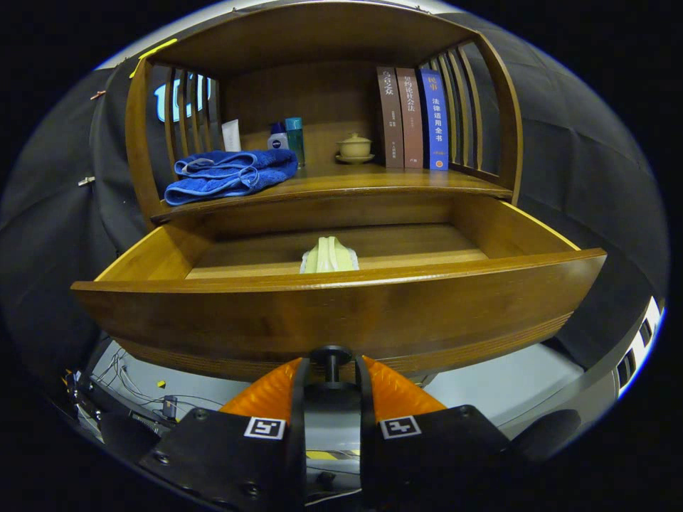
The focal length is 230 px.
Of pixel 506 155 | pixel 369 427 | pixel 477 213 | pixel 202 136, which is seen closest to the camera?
pixel 369 427

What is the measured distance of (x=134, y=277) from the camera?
19.6cm

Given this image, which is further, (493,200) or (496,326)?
(493,200)

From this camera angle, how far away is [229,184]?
0.887 ft

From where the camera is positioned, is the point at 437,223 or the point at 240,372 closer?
the point at 240,372

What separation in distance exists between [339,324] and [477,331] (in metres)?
0.100

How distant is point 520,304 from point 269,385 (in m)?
0.171

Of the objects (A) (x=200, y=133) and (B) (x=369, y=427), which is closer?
(B) (x=369, y=427)

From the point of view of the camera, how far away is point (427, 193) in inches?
10.38

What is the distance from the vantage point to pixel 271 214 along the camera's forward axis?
401 millimetres

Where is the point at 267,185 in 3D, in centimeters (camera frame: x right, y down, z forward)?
(-10.1, -11.2, 29.4)

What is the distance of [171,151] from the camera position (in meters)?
0.282

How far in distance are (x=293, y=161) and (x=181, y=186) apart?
207 millimetres

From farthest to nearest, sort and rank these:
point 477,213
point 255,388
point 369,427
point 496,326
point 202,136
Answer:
point 202,136
point 477,213
point 496,326
point 255,388
point 369,427

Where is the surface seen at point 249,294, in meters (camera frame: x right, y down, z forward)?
(-0.047, 0.022, 0.111)

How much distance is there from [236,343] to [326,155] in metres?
0.548

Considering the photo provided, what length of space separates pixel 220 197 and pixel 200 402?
1037 millimetres

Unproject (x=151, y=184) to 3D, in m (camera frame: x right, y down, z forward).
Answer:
(-0.285, -0.130, 0.248)

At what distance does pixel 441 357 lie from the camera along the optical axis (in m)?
0.142

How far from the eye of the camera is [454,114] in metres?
0.337

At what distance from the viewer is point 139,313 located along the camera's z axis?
0.394ft

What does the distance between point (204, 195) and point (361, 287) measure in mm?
279

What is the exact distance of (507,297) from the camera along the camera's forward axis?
122 mm
